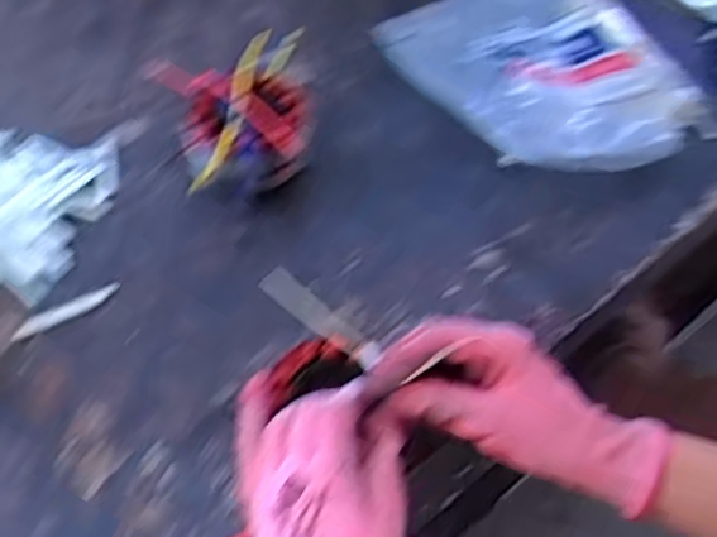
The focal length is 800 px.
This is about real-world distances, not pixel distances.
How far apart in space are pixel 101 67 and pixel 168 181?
0.169 metres

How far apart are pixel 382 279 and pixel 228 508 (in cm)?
18.7

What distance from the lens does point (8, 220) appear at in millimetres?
583

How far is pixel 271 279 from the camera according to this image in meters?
0.564

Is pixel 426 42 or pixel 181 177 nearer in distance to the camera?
pixel 181 177

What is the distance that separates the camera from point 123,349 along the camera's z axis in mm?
536

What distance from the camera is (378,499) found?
41.6 cm

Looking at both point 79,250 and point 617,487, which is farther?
point 79,250

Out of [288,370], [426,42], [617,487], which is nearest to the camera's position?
[617,487]

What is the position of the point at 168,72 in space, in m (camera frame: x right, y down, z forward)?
(-0.163, -0.168, 0.677)

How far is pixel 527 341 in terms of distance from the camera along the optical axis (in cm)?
44.7

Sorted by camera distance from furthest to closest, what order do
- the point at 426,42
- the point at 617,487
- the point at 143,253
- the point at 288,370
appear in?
the point at 426,42 > the point at 143,253 > the point at 288,370 > the point at 617,487

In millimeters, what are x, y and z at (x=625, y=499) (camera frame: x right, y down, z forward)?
(140, 121, 434)

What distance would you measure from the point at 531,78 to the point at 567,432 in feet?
1.050

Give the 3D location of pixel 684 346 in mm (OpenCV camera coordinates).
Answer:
(439, 105, 1106)

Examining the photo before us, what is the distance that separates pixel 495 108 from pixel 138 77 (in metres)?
0.311

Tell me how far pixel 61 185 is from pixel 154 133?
85 mm

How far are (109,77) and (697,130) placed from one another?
49.2cm

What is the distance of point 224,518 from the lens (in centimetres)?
47.0

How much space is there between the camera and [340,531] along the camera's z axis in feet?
1.320

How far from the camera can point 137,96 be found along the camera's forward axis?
67.8 cm

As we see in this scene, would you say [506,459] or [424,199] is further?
[424,199]

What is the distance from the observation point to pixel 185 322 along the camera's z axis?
1.806ft
